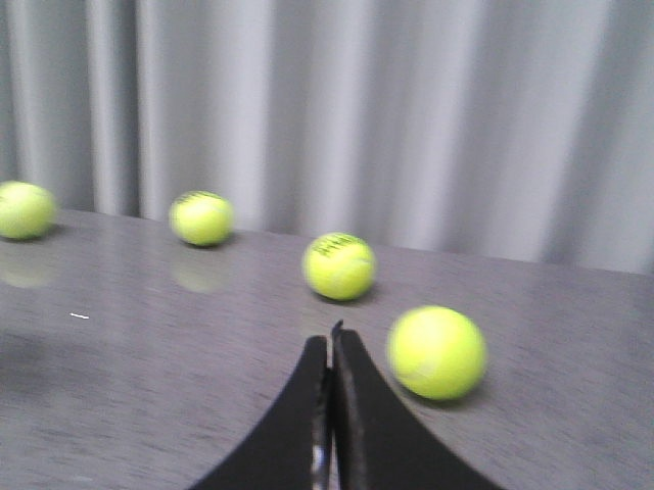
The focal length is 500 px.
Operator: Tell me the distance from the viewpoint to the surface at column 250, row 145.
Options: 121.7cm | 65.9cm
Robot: 65.9cm
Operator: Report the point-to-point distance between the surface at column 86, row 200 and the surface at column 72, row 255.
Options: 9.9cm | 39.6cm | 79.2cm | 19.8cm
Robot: 19.8cm
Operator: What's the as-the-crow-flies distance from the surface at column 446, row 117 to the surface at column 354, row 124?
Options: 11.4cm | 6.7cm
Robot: 11.4cm
